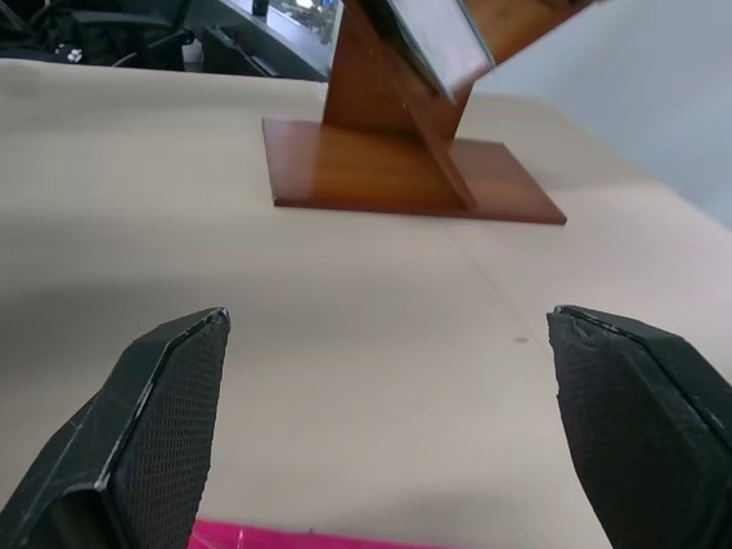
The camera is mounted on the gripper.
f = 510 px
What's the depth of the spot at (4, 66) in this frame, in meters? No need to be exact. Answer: Roughly 0.50 meters from the viewpoint.
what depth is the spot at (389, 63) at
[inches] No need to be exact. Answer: Depth: 17 inches.
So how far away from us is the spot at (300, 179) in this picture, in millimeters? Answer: About 442 millimeters.
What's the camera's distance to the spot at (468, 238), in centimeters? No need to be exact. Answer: Somewhere near 45 centimeters.
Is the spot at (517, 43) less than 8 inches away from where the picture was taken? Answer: No
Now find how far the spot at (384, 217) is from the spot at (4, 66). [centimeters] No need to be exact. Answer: About 43 centimeters apart.
